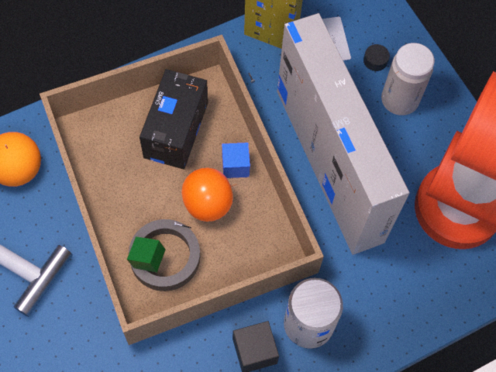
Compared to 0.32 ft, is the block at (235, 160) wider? no
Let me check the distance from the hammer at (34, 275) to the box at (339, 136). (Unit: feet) around 1.6 ft
